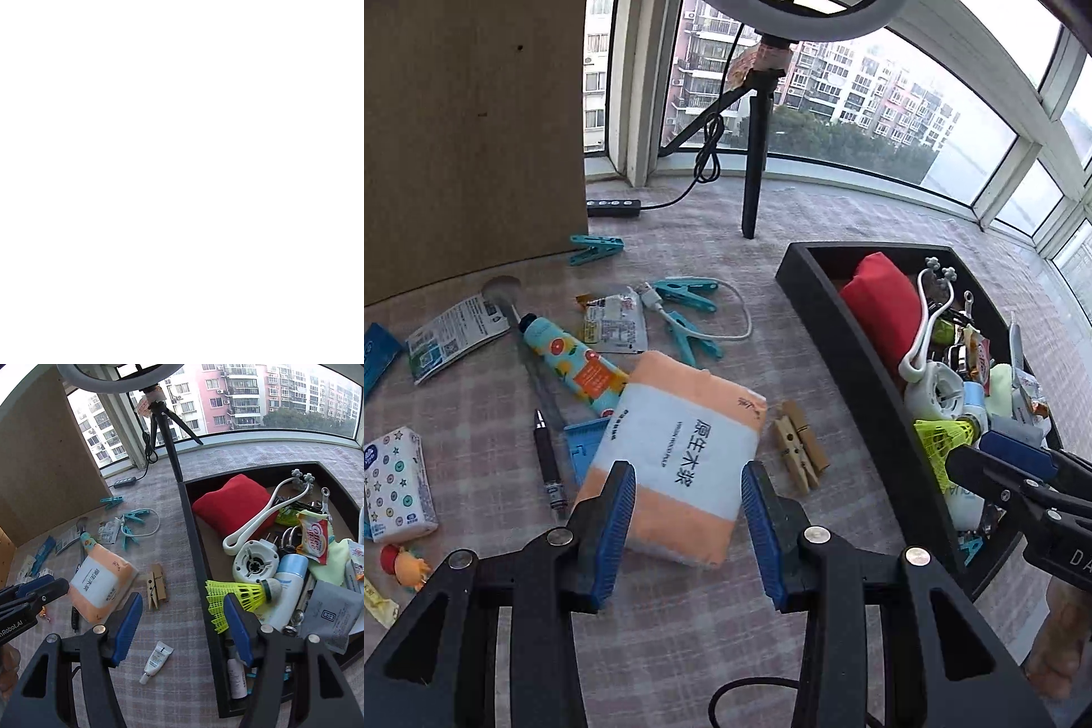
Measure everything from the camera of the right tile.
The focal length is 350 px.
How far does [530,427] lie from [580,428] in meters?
0.040

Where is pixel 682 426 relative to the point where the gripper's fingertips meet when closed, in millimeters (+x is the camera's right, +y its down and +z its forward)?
(-10, -7, 55)

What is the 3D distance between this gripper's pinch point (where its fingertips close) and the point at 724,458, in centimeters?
5.7

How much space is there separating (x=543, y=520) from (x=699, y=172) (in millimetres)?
340

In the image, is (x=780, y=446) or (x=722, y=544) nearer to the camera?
(x=722, y=544)

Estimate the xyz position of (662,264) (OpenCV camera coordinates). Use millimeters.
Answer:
(-61, -95, 314)

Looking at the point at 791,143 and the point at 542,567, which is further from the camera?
the point at 791,143

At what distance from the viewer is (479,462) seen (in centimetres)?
18.5

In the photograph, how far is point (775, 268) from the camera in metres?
0.349

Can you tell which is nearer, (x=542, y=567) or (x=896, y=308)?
(x=542, y=567)

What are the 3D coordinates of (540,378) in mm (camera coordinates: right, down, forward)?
(-137, 10, 226)

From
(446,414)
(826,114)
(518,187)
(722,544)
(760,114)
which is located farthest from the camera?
(826,114)

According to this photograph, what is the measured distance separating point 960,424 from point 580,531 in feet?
0.901

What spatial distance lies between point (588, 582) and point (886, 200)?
26.97 inches

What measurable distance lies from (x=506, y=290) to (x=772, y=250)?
27.5 cm

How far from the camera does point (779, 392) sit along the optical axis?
27.2 centimetres

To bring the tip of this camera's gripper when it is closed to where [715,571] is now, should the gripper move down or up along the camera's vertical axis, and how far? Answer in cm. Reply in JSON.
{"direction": "down", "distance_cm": 9.2}

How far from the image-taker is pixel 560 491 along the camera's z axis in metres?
0.184

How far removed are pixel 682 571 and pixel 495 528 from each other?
0.416 feet

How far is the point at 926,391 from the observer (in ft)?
0.837

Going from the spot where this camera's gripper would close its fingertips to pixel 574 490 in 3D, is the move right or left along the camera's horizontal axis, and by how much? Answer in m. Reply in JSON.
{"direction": "left", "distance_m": 0.084}

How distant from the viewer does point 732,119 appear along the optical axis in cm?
39.2

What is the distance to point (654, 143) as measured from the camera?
34.6 centimetres

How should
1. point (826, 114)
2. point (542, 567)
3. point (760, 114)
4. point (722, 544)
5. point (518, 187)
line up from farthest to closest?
point (826, 114), point (760, 114), point (518, 187), point (722, 544), point (542, 567)

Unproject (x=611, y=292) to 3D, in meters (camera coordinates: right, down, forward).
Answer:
(-0.096, -0.061, 0.271)

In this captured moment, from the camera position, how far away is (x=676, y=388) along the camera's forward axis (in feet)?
0.641

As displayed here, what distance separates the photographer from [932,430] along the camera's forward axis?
219 mm
